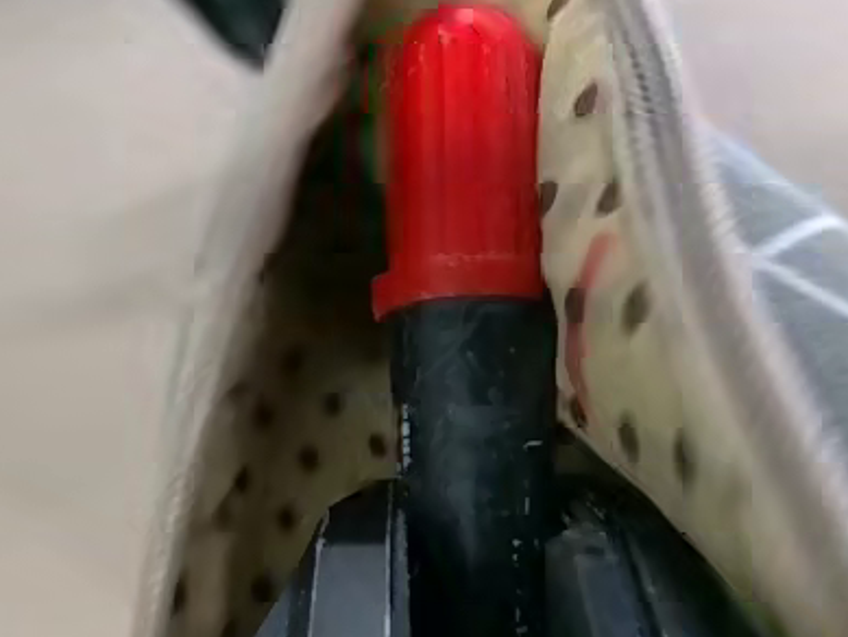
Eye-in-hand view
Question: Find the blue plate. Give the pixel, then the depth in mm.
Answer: Not in the image.

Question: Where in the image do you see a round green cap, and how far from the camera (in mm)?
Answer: Not in view.

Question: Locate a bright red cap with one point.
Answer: (461, 145)

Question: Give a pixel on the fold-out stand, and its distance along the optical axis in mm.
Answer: Fold-out stand not found.

